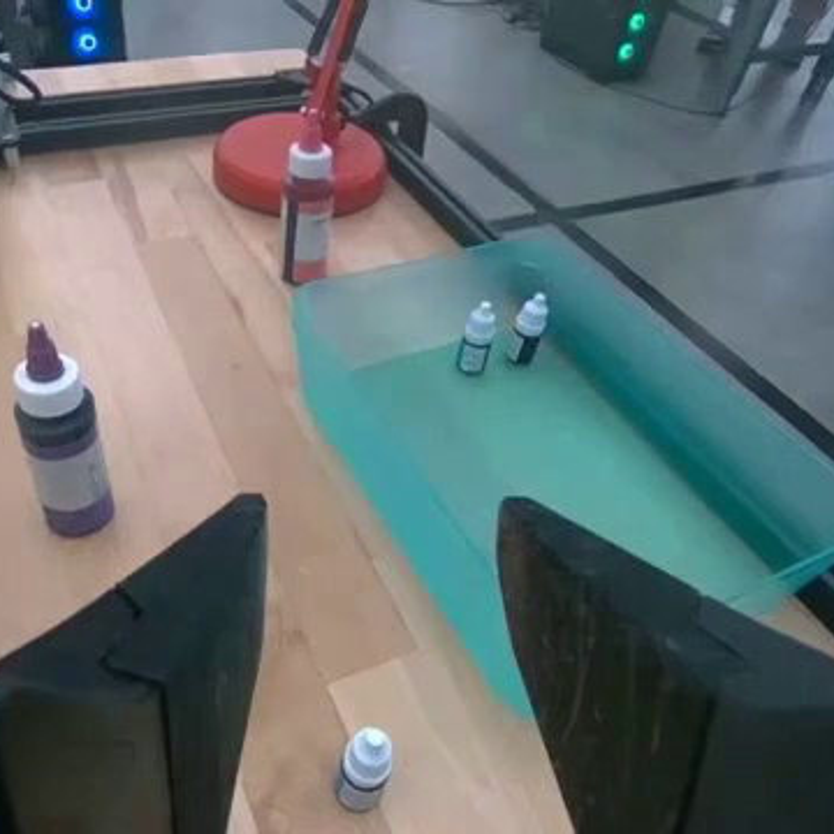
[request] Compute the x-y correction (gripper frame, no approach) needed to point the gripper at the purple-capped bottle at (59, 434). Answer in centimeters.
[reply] Left 12.1 cm; down 6.7 cm.
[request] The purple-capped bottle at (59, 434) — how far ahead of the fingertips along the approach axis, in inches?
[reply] About 8.2 in.
